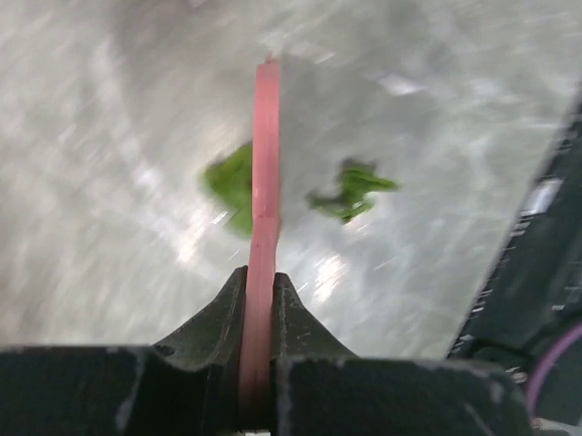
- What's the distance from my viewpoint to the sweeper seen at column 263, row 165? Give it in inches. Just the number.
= 5.8
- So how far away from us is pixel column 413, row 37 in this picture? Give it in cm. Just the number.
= 25.4
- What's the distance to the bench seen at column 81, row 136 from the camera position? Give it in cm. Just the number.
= 26.8
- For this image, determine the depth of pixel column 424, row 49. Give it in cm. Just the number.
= 25.6
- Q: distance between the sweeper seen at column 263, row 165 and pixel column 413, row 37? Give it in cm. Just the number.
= 16.8
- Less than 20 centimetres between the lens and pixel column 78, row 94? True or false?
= False.
